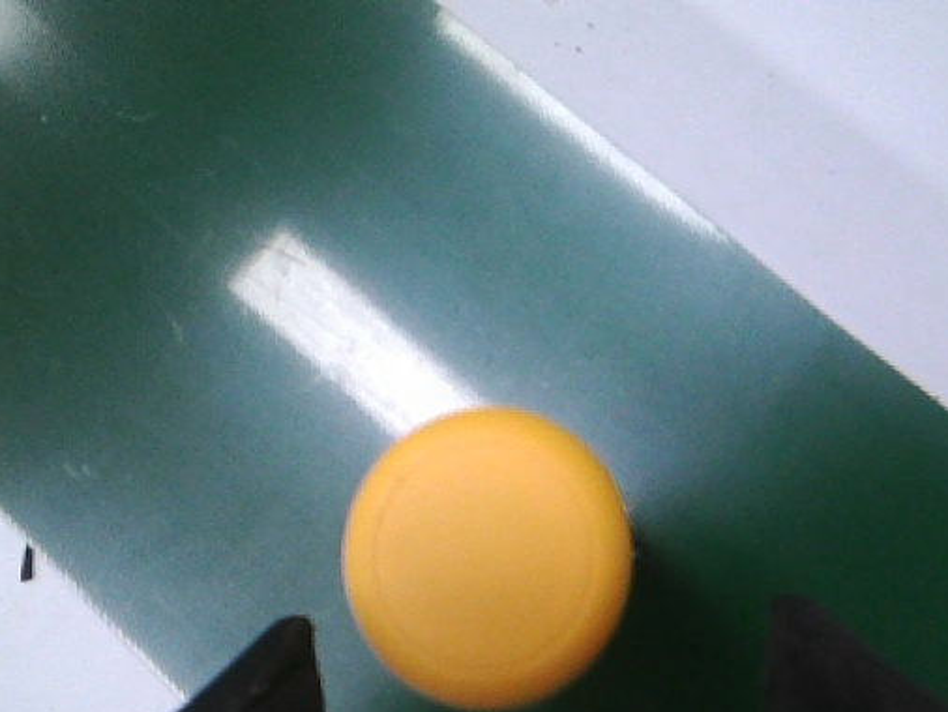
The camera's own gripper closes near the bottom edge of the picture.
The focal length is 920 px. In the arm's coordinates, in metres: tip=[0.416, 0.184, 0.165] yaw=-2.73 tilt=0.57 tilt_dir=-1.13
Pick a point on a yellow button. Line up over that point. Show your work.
Yellow button: at (488, 555)
Spot straight below the gripper: (557, 680)
Gap right in the image ≈ -0.009 m
Gap up in the image ≈ 0.016 m
Image right, in the arm's axes = (cos(yaw), sin(yaw)) = (cos(-2.73), sin(-2.73)) = (-0.916, -0.400)
Image up, in the arm's axes = (-sin(yaw), cos(yaw)) = (0.400, -0.916)
Move = gap right · image right + gap up · image up = -0.009 · (-0.916, -0.400) + 0.016 · (0.400, -0.916) = (0.015, -0.011) m
Target = tip + move = (0.416, 0.184) + (0.015, -0.011) = (0.431, 0.173) m
Distance to move = √(0.015² + (-0.011)²) = 0.019 m
Already lined up (within 0.02 m)? 0.019 < 0.02, so yes
